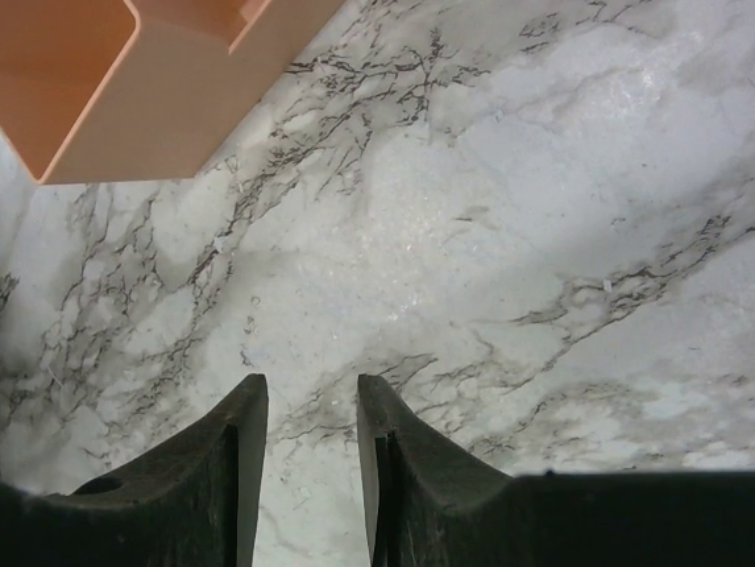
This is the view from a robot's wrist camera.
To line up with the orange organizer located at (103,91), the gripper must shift left.
